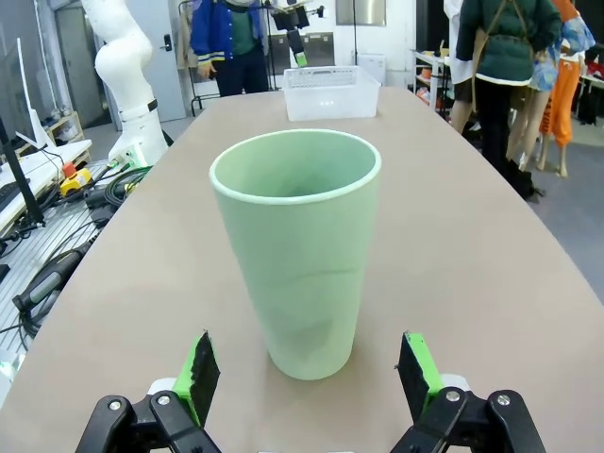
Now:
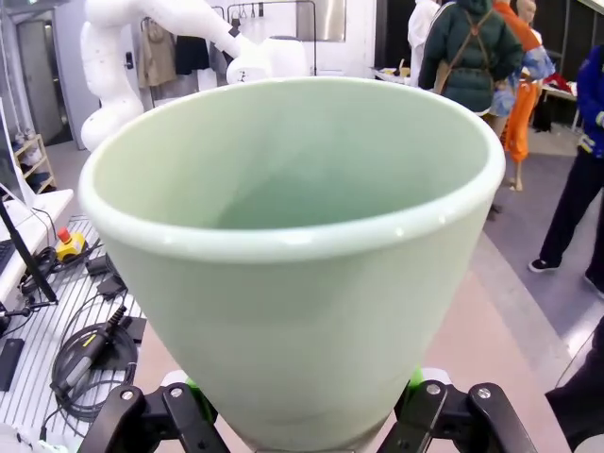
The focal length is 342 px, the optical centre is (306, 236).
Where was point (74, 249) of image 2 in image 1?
[77, 183]
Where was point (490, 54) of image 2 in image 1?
[527, 22]
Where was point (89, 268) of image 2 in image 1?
[87, 200]
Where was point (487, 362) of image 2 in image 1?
[534, 277]
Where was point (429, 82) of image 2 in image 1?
[468, 53]
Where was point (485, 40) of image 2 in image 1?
[522, 6]
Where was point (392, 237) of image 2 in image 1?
moved
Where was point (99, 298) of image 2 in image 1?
[91, 226]
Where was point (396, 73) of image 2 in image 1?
[437, 54]
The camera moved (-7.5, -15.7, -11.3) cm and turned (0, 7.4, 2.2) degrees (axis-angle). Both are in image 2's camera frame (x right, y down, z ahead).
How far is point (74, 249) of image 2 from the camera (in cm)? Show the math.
In image 1: (77, 183)
Lens distortion: too large to triangulate
Estimated depth ≈ 81.1 cm
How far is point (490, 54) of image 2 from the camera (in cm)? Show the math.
In image 1: (527, 22)
Lens distortion: too large to triangulate
Estimated depth ≈ 150.9 cm
